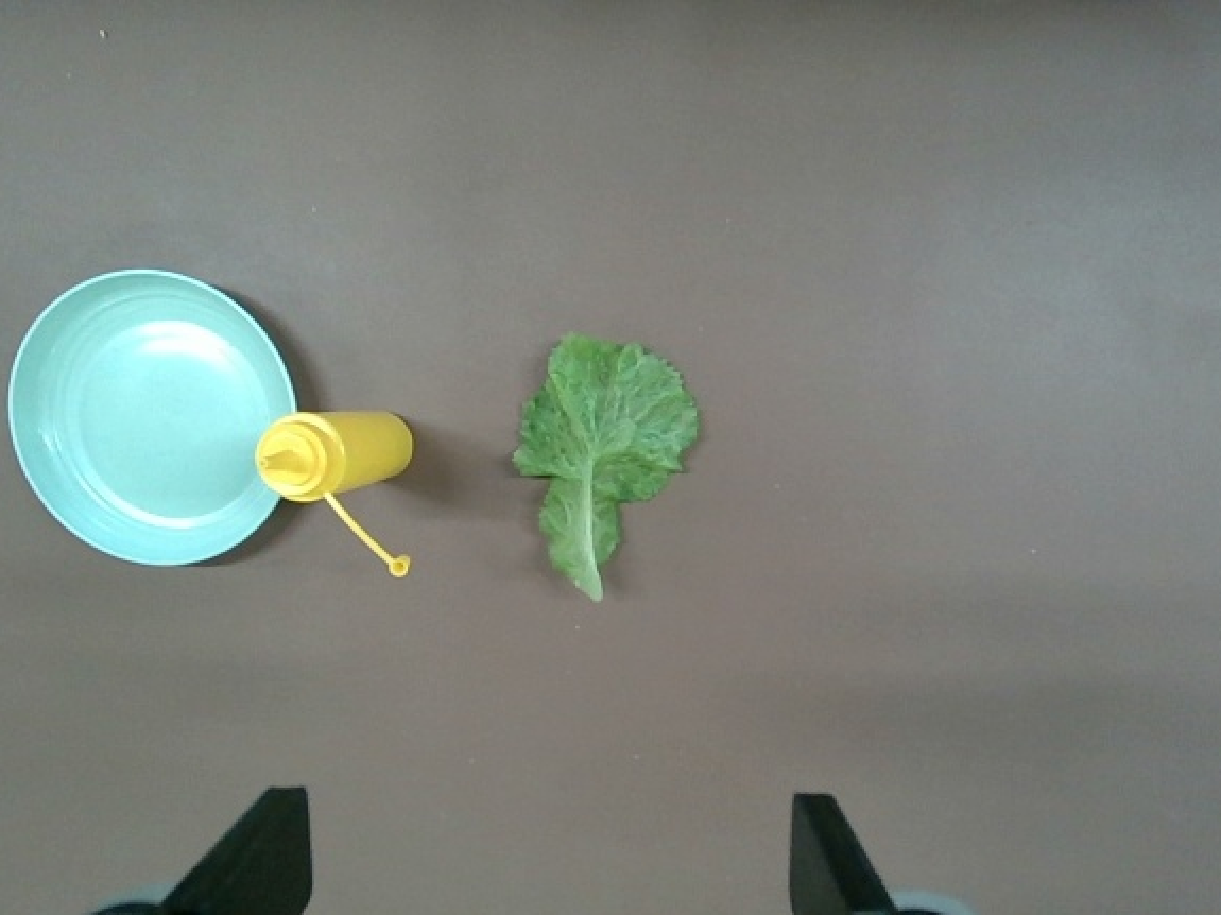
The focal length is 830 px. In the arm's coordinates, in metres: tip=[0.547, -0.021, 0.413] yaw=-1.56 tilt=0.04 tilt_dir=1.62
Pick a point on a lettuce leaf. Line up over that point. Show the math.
Lettuce leaf: pixel (610, 425)
Spot straight below the gripper: (616, 531)
Offset right in the picture: about -0.002 m
Offset up in the picture: about 0.072 m
Picture right, in the arm's axes = (cos(yaw), sin(yaw)) = (cos(-1.56), sin(-1.56)) = (0.011, -1.000)
Picture up, in the arm's axes = (-sin(yaw), cos(yaw)) = (1.000, 0.011)
Move = offset right * picture right + offset up * picture up = -0.002 * (0.011, -1.000) + 0.072 * (1.000, 0.011) = (0.072, 0.003) m
Goal = tip + move = (0.547, -0.021) + (0.072, 0.003) = (0.619, -0.018) m
Length of the move = sqrt(0.072^2 + 0.003^2) = 0.072 m
Already lined up (within 0.02 m)? 0.072 >= 0.02, so no
